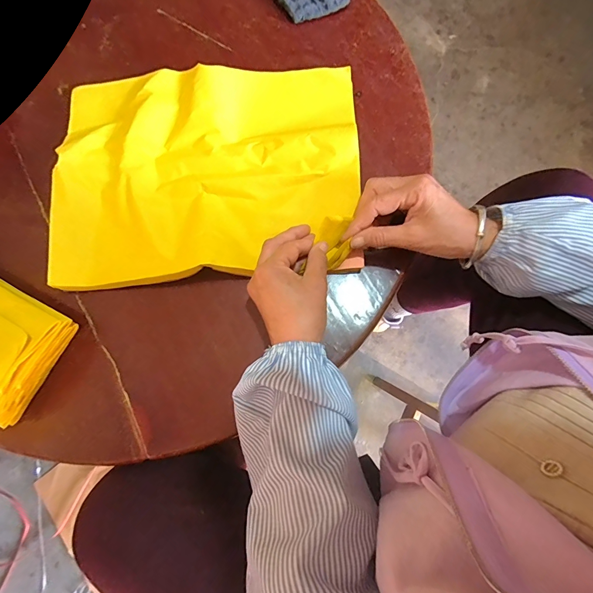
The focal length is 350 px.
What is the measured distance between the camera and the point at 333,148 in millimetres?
389

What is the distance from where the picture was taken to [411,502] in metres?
0.223

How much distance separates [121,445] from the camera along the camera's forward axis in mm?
368

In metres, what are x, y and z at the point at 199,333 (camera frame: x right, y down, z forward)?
(-0.109, 0.042, 0.388)

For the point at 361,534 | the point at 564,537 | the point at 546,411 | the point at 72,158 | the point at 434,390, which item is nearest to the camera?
the point at 564,537

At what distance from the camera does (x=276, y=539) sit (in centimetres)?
24.8

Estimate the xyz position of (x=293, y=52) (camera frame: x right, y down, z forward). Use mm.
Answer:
(-4, -317, 449)

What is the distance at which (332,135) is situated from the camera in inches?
15.35

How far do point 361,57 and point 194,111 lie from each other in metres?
0.228

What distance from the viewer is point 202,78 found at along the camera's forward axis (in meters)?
0.410

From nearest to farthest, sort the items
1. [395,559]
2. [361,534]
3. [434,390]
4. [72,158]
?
[395,559] < [361,534] < [72,158] < [434,390]

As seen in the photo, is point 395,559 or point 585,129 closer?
point 395,559

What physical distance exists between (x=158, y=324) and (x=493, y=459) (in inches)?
13.23

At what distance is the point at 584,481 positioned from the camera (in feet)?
0.635

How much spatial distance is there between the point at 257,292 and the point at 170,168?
20.0cm

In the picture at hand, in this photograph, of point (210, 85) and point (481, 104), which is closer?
point (210, 85)

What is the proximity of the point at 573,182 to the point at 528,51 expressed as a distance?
0.968m

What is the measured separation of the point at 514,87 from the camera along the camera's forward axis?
40.04 inches

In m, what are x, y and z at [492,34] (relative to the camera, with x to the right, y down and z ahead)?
(0.592, -0.789, 1.041)

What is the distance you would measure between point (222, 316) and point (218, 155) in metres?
0.189

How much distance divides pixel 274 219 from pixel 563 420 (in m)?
0.312

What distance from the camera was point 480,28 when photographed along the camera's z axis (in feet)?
3.435

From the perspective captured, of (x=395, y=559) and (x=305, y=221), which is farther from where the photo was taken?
(x=305, y=221)
